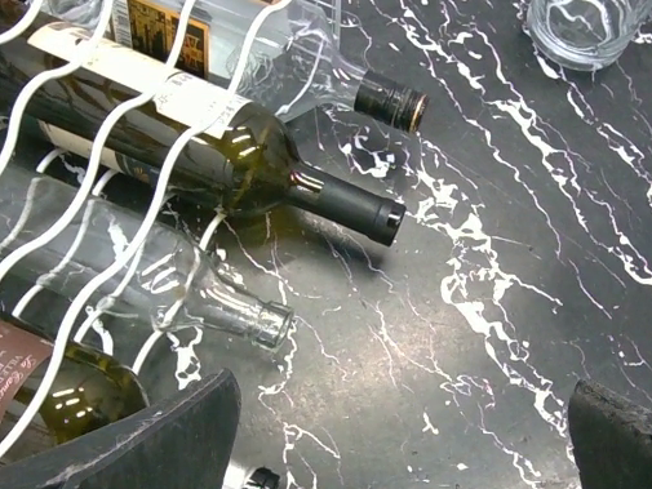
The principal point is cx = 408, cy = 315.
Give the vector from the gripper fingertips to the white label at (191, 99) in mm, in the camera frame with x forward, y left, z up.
(176, 125, 144)
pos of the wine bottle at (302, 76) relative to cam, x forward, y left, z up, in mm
(372, 71, 160)
